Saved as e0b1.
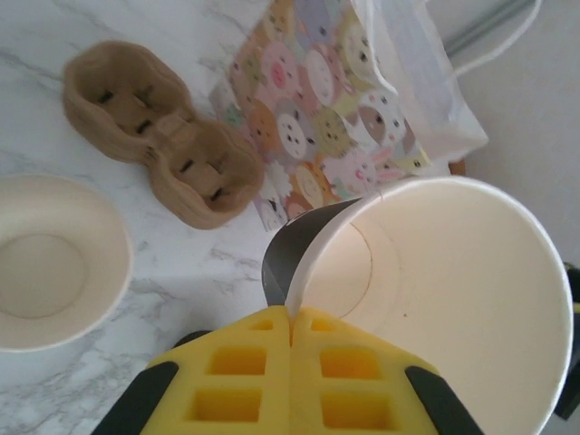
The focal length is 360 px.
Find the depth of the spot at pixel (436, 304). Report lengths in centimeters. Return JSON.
{"value_cm": 14.4}
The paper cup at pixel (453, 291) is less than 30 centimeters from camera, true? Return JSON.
{"value": true}
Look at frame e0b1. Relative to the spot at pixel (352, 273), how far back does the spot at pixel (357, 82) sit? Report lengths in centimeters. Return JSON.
{"value_cm": 12.5}
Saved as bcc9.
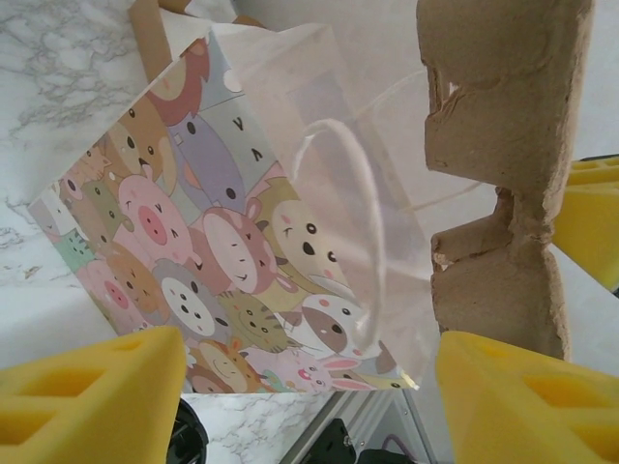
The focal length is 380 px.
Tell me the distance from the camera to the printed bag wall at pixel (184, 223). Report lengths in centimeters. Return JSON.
{"value_cm": 21.6}
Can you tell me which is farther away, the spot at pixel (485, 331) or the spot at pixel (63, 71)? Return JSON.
{"value": "spot at pixel (63, 71)"}
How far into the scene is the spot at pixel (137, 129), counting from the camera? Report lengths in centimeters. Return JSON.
{"value_cm": 20.2}
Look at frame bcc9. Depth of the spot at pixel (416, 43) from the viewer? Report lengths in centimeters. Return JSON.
{"value_cm": 55.9}
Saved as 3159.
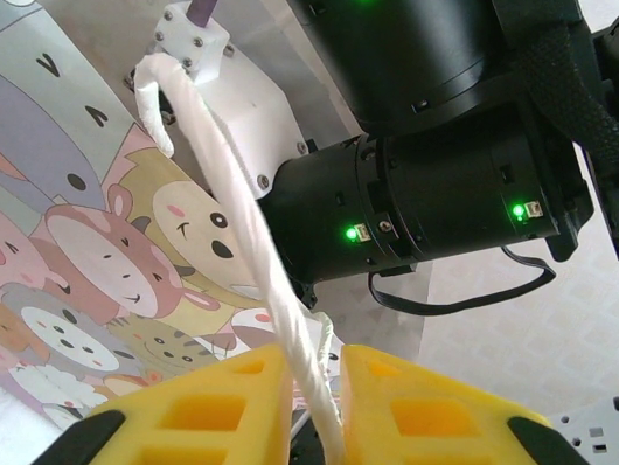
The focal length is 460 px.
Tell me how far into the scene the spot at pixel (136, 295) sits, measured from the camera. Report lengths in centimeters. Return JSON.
{"value_cm": 16.7}
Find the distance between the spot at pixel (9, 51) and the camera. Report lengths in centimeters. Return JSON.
{"value_cm": 11.6}
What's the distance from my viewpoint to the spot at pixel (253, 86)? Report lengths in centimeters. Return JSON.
{"value_cm": 19.7}
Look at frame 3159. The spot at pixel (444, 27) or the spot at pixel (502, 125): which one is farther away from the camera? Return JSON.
{"value": "spot at pixel (502, 125)"}
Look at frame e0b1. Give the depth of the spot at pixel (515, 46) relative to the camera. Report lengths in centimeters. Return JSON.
{"value_cm": 73.3}
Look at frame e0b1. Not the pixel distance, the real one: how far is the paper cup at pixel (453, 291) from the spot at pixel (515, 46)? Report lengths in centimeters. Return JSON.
{"value_cm": 81.7}
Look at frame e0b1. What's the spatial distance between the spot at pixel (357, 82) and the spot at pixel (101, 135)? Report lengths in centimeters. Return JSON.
{"value_cm": 24.2}
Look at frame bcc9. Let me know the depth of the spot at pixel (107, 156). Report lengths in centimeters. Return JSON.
{"value_cm": 22.8}
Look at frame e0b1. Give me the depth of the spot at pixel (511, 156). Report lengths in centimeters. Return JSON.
{"value_cm": 73.6}
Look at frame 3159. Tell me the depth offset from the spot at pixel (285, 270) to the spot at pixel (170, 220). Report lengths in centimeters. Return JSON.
{"value_cm": -6.0}
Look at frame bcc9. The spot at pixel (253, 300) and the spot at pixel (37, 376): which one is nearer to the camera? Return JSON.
{"value": "spot at pixel (37, 376)"}
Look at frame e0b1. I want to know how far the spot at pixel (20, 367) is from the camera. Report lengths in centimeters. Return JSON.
{"value_cm": 32.1}
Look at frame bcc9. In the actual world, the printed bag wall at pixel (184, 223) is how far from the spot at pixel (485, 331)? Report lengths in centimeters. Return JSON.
{"value_cm": 16.3}
